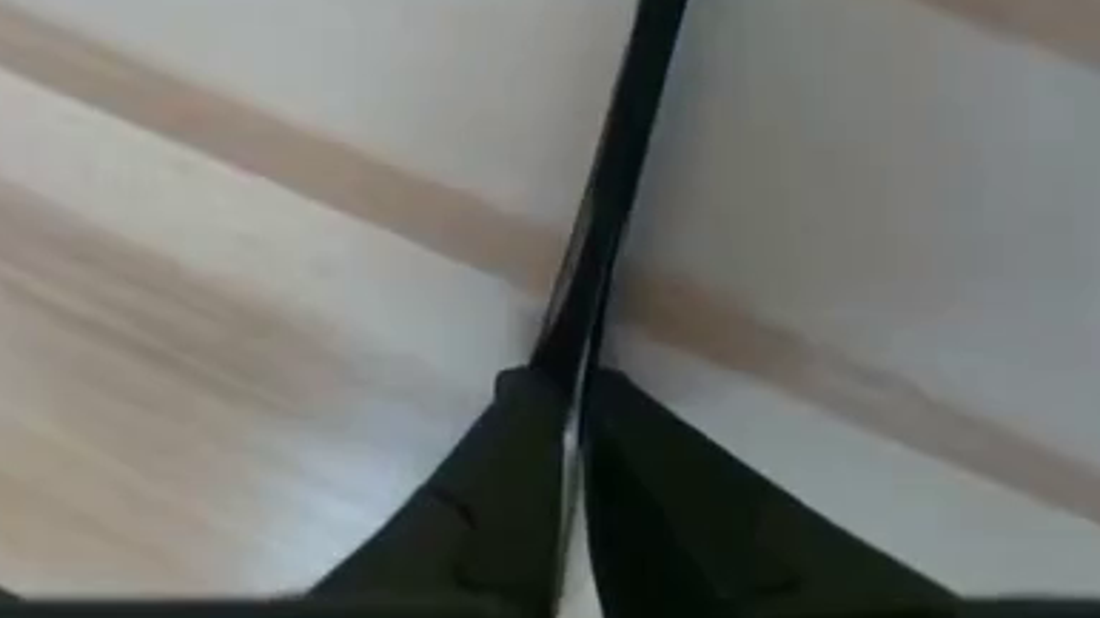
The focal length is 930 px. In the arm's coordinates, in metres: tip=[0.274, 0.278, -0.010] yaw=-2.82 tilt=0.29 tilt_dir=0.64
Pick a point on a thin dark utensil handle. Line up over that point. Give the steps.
Thin dark utensil handle: at (654, 49)
Going straight down, the gripper lands at: (574, 404)
Error right in the image ≈ 0.007 m
Error up in the image ≈ 0.043 m
Image right, in the arm's axes = (cos(yaw), sin(yaw)) = (cos(-2.82), sin(-2.82)) = (-0.949, -0.316)
Image up, in the arm's axes = (-sin(yaw), cos(yaw)) = (0.316, -0.949)
Move = error right × image right + error up × image up = 0.007 × (-0.949, -0.316) + 0.043 × (0.316, -0.949) = (0.007, -0.043) m
Target = tip + move = (0.274, 0.278) + (0.007, -0.043) = (0.281, 0.235) m
Length of the move = √(0.007² + (-0.043)²) = 0.044 m
Lined up to begin with (within 0.02 m)? 0.044 ≥ 0.02, so no
